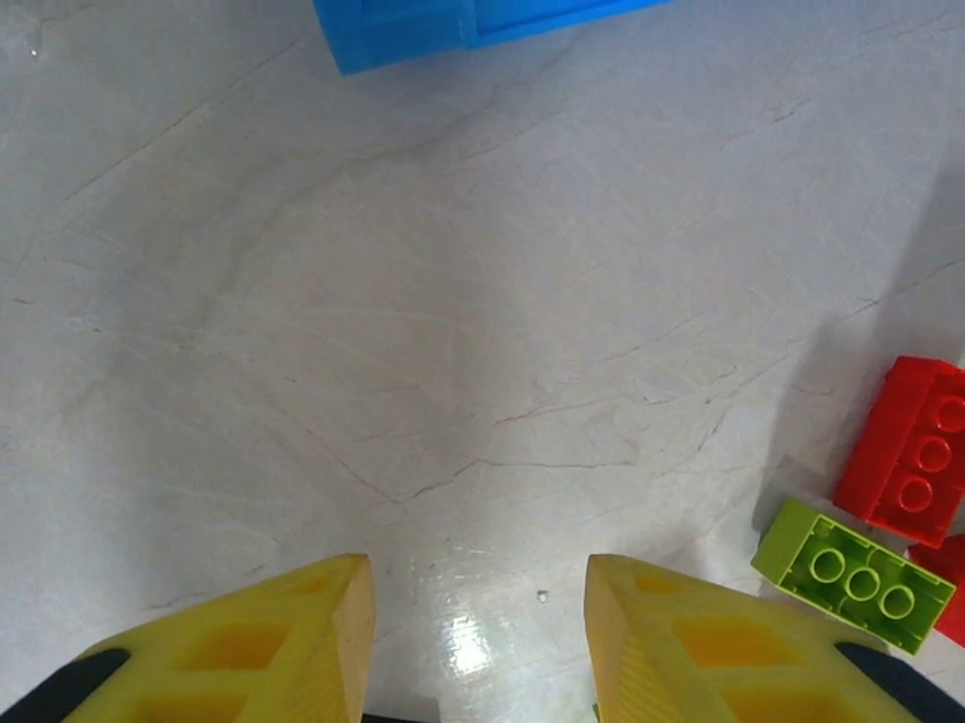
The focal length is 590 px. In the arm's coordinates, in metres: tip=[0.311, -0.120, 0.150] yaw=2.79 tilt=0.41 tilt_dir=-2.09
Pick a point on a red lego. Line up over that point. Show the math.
Red lego: pixel (914, 467)
Spot straight below the gripper: (450, 437)
Error right in the picture ≈ 0.169 m
Error up in the picture ≈ -0.010 m
Picture right, in the arm's axes = (cos(yaw), sin(yaw)) = (cos(2.79), sin(2.79)) = (-0.939, 0.344)
Picture up, in the arm's axes = (-sin(yaw), cos(yaw)) = (-0.344, -0.939)
Move = error right × picture right + error up × picture up = 0.169 × (-0.939, 0.344) + (-0.010) × (-0.344, -0.939) = (-0.155, 0.068) m
Goal = tip + move = (0.311, -0.120) + (-0.155, 0.068) = (0.156, -0.052) m
Length of the move = √((-0.155)² + 0.068²) = 0.169 m
Lined up before moving (within 0.02 m)? 0.169 ≥ 0.02, so no
